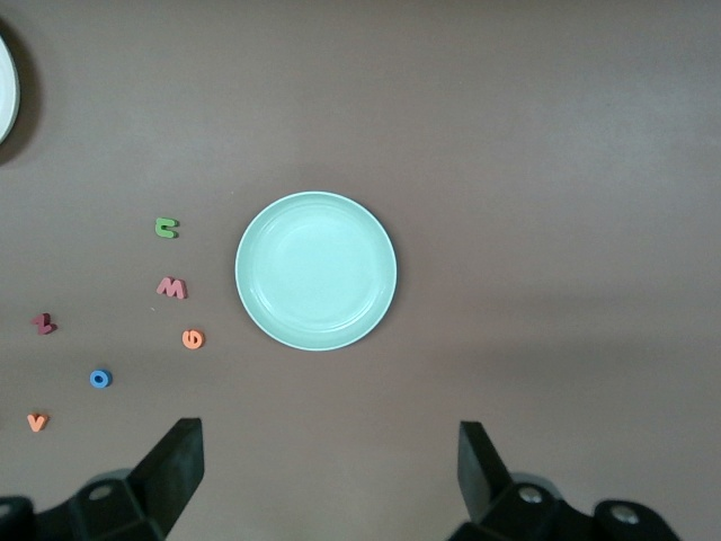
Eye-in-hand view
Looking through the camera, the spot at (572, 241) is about fifty-five centimetres away.
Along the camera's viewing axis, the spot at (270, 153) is fifty-four centimetres out.
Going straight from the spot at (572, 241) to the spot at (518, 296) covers ten centimetres.
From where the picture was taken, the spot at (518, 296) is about fifty-six centimetres away.
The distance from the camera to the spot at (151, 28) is fifty-two centimetres.
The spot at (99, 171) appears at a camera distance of fifty-five centimetres.
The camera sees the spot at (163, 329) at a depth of fifty-eight centimetres.
